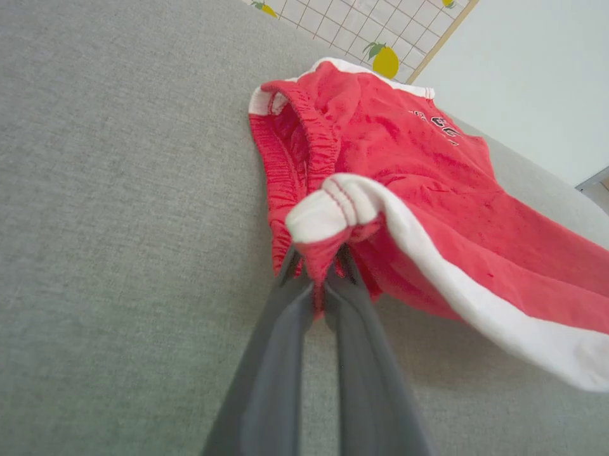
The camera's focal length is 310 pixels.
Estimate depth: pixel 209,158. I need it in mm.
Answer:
about 171 millimeters
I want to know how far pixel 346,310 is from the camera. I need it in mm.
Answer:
about 75 millimeters
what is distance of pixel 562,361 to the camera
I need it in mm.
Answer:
about 117 millimeters
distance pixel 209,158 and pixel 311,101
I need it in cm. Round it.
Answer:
about 7 centimeters
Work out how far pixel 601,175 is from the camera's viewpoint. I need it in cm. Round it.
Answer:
about 138 centimeters
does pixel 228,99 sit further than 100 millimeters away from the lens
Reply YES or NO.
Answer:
YES
